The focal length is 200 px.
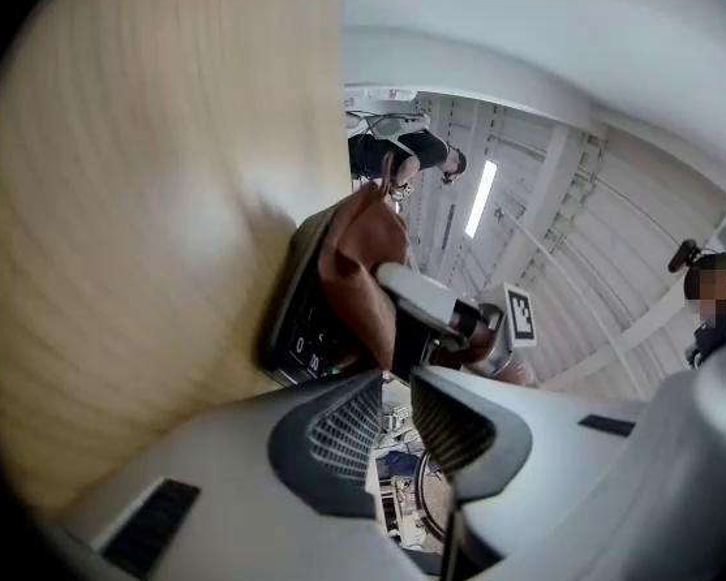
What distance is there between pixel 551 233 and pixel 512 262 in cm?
63.5

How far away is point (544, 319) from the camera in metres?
1.933

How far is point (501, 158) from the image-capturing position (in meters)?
2.134

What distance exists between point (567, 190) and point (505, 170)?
120.2cm

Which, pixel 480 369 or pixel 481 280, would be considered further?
pixel 481 280

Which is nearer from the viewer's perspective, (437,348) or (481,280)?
(437,348)

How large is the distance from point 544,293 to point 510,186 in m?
1.635

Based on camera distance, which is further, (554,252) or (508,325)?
(554,252)

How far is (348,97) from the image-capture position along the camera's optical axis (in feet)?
3.914

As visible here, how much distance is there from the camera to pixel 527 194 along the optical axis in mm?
1848

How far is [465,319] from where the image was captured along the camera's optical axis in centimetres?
15.9

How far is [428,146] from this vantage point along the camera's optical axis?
971 mm

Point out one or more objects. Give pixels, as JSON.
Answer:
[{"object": "cloth", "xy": [360, 255]}]

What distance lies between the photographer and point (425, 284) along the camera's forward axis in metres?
0.159

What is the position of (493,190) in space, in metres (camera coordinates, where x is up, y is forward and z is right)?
(1.637, 2.530, 2.122)

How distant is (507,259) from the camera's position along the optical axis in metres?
2.212

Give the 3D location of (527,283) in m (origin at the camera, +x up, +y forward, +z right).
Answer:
(0.054, 2.204, 2.315)

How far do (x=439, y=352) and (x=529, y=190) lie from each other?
115.35 inches
